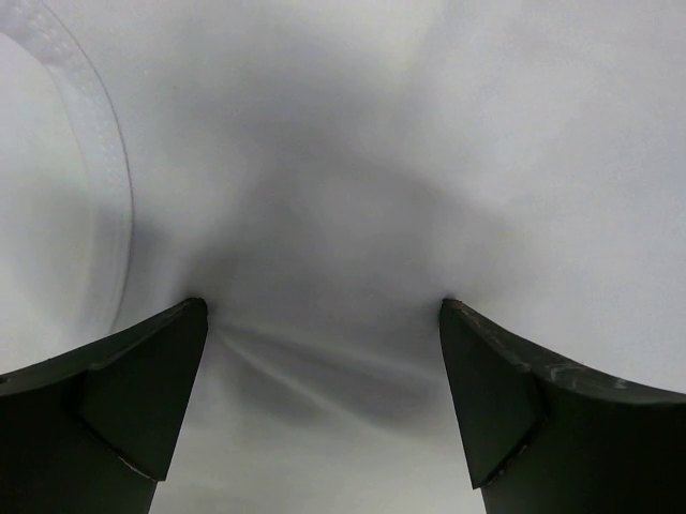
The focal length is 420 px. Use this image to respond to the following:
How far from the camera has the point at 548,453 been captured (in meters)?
0.072

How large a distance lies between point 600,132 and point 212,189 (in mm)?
120

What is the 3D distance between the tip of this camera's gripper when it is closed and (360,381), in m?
0.035

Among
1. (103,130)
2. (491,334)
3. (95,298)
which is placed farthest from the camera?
(95,298)

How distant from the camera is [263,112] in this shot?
12.4 centimetres

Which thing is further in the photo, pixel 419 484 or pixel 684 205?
pixel 419 484

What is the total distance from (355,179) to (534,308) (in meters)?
0.079

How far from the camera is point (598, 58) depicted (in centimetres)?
11.8

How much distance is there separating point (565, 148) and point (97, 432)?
144 millimetres

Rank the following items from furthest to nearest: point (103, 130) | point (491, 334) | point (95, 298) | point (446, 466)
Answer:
point (446, 466)
point (95, 298)
point (103, 130)
point (491, 334)

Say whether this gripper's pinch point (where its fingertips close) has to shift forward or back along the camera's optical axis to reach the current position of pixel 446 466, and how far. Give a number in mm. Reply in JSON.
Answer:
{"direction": "forward", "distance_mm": 29}

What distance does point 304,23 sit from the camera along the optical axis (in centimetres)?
11.5

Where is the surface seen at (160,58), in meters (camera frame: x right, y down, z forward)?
(-0.050, -0.058, 0.119)

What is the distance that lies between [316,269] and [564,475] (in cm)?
9.3

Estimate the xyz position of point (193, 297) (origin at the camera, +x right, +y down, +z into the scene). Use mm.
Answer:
(-50, 13, 147)

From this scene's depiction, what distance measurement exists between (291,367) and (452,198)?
0.278ft

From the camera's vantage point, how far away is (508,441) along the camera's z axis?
88 millimetres

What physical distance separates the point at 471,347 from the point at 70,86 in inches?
5.37

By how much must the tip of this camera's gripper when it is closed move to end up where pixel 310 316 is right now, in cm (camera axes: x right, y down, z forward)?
(-0.3, 0.3, 0.1)

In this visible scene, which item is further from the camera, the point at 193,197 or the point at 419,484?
the point at 419,484

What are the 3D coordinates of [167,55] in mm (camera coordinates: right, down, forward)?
(-47, -58, 118)

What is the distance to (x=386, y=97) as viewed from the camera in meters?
0.122

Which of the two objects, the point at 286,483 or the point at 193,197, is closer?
the point at 193,197

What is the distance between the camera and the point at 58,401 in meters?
0.073

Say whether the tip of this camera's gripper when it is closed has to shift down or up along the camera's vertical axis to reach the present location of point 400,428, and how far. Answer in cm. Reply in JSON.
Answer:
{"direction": "down", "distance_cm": 5.2}

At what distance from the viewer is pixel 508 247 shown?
14.0 cm

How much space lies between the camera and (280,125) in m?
0.126
